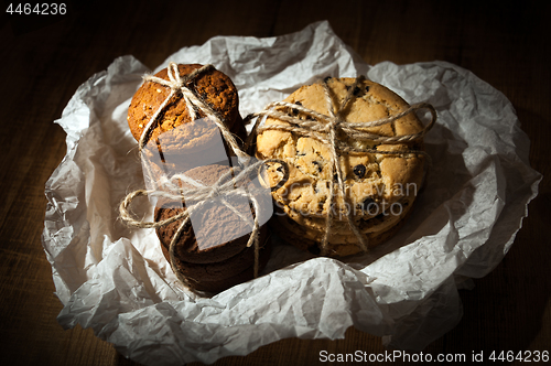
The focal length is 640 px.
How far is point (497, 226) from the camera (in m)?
0.367
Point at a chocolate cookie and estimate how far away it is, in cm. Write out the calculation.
Position in the image: (357, 167)
Opposite edges: (331, 253), (362, 81)
Span in pixels = sqrt((362 - 331)^2 + (253 - 81)^2) = 175 px
True span: about 9.5 cm
Depth = focal length * true span / span in pixels = 640 * 9.5 / 175 = 34.7 cm
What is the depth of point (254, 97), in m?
0.440
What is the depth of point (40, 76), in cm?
45.4
